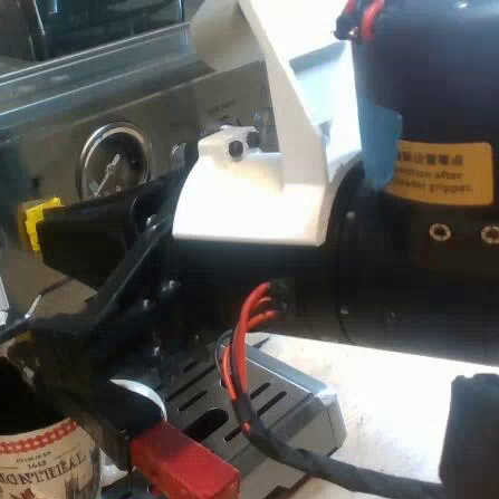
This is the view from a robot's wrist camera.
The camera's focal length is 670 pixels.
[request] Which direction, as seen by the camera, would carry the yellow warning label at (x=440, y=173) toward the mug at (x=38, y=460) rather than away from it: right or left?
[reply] left
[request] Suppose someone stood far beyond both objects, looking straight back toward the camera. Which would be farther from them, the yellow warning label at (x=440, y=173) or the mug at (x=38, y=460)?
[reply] the yellow warning label
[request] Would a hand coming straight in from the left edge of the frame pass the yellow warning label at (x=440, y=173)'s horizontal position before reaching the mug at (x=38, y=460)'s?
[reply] no
